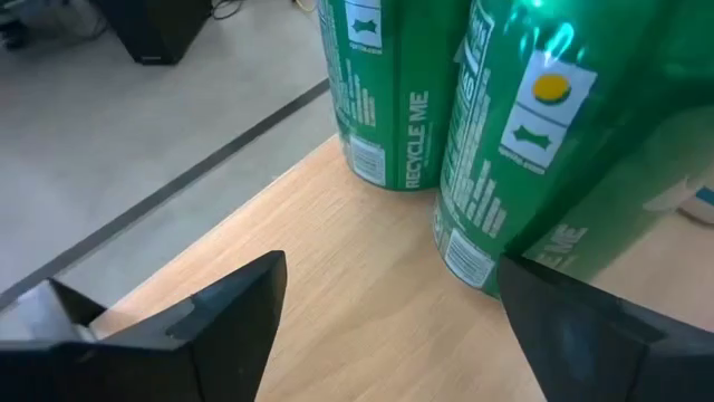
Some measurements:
Before approaching the green can @ (391, 38), how far must I move horizontally and vertically to be lined up? (Unit: centimeters) No need to be exact. Answer in JSON. Positive means right and down.
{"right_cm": 0, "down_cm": -6}
